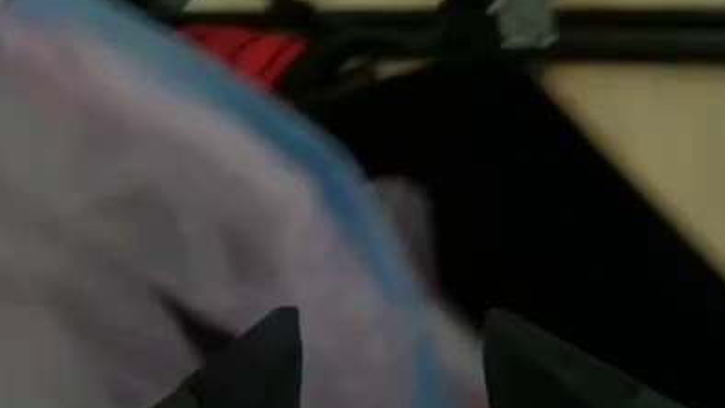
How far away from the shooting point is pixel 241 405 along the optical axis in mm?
67

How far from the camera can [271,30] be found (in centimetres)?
64.5

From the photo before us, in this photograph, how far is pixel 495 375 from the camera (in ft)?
0.306

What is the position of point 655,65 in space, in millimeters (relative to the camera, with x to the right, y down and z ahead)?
(327, -154, 689)

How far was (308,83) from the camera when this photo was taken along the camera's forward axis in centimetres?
56.6

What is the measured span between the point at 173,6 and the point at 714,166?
23.33 inches

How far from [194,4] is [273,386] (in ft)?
2.321

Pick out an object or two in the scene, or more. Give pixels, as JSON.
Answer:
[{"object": "bag", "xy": [67, 175]}]

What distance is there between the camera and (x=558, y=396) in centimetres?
7.3

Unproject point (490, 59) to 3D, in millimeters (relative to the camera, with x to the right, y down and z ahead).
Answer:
(128, -145, 617)

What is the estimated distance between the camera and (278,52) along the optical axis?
60.4cm

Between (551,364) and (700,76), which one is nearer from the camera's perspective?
(551,364)

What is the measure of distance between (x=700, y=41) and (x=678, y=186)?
20.6 cm

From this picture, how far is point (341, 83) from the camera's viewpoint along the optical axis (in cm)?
57.8

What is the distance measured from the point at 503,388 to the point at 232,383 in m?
0.043

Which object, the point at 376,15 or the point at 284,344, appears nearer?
the point at 284,344

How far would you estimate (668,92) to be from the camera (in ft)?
2.149
